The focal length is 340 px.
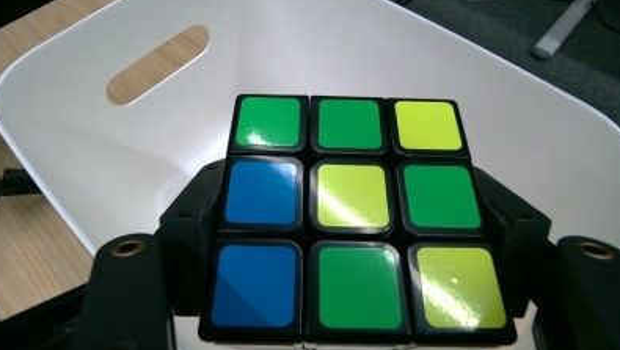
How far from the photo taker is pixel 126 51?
0.678 ft

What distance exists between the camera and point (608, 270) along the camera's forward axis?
0.199 ft

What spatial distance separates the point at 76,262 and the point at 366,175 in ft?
0.916

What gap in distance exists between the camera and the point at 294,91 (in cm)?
29.2

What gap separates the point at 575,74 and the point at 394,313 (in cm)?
155.3

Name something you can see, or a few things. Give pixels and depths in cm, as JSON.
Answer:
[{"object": "cube", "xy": [353, 218], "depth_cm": 7.7}, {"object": "white bin", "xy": [96, 164], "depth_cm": 22.4}]

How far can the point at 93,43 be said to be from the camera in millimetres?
189

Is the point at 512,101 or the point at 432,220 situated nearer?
the point at 432,220

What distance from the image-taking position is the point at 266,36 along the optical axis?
26.4cm

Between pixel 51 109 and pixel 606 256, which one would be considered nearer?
pixel 606 256

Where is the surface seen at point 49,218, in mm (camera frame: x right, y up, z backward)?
(-219, -37, -284)

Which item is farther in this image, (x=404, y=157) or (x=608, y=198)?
(x=608, y=198)

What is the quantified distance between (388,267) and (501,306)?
0.075 feet

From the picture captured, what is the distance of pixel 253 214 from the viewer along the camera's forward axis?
78mm

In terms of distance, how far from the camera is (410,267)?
71 mm

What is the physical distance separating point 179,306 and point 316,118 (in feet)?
0.187

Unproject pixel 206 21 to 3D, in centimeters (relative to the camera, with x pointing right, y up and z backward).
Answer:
(-7.2, 10.8, -23.6)

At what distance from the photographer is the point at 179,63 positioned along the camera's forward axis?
14.48 inches
